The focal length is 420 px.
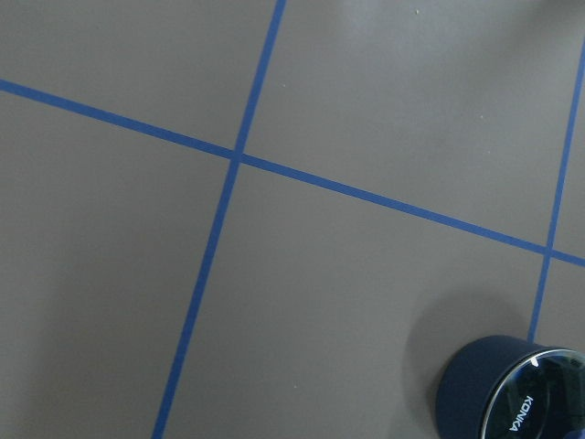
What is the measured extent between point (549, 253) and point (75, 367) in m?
0.552

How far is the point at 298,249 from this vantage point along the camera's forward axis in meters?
0.453

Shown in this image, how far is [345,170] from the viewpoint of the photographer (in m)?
0.468

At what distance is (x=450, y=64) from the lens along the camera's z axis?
50.1 centimetres

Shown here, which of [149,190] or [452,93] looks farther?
[452,93]

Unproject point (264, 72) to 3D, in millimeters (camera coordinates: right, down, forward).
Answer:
(-29, -157, 448)

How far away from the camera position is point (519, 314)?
0.517 meters

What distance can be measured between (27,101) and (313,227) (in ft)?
0.990

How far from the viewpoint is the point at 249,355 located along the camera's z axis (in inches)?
17.21

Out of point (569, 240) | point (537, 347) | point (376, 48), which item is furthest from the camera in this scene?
point (569, 240)

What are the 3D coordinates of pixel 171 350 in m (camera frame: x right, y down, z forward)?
(-0.120, 0.128, 0.419)

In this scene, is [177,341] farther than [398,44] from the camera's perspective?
No

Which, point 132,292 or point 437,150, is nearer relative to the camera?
point 132,292

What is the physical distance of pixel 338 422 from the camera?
0.459 meters

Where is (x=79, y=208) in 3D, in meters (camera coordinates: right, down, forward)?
(-0.202, -0.012, 0.403)

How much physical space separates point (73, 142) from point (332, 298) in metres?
0.303

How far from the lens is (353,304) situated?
18.37 inches

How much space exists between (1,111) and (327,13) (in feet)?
1.118

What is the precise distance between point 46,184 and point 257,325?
0.802 ft

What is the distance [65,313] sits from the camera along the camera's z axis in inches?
15.64

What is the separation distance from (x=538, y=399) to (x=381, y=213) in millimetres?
285

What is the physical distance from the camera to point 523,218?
522 millimetres

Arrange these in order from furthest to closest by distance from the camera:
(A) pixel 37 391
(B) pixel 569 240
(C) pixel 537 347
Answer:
(B) pixel 569 240 → (C) pixel 537 347 → (A) pixel 37 391
